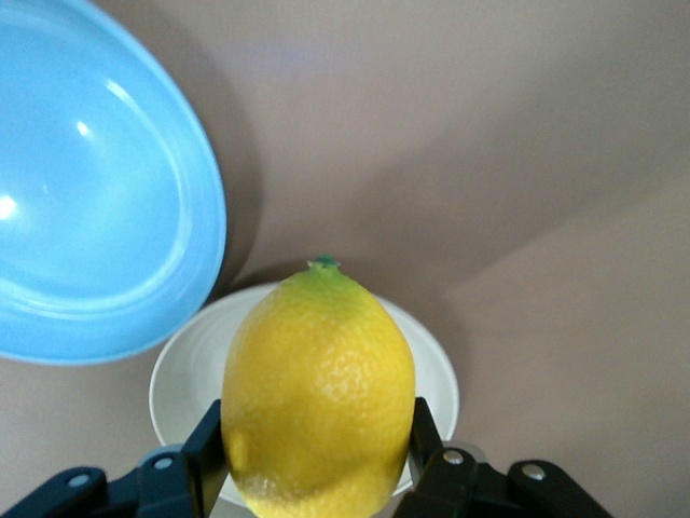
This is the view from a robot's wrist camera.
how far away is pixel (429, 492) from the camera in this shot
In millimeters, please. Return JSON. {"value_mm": 92}
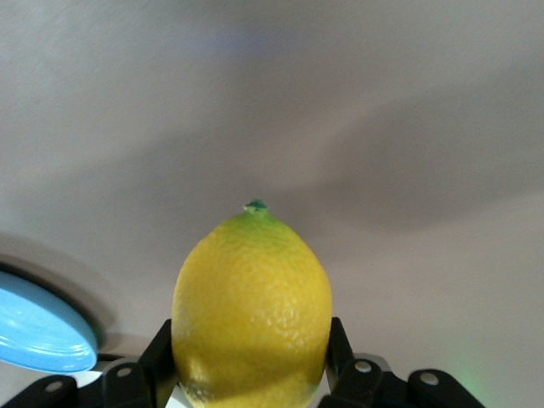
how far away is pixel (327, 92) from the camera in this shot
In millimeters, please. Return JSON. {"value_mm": 170}
